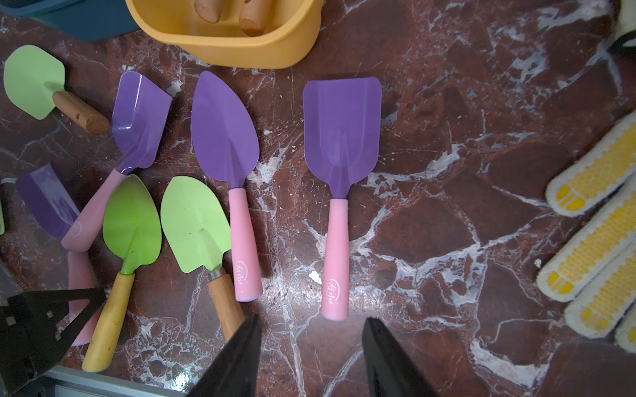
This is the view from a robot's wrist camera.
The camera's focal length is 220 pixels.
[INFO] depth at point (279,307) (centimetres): 24.2
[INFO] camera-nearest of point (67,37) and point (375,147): point (375,147)
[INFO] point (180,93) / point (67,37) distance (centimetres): 17.0
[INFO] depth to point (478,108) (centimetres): 19.8
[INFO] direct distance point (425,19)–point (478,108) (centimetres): 8.9
